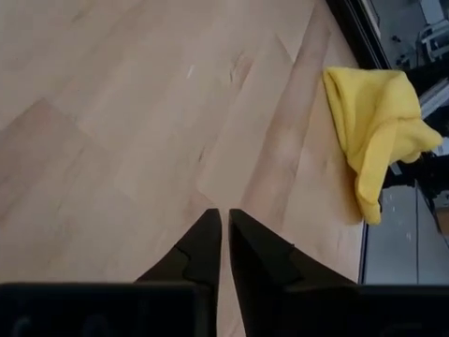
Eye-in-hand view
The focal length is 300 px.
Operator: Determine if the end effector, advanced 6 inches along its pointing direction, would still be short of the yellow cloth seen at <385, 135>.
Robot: yes
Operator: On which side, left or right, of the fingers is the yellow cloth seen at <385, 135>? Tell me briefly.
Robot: That's right.
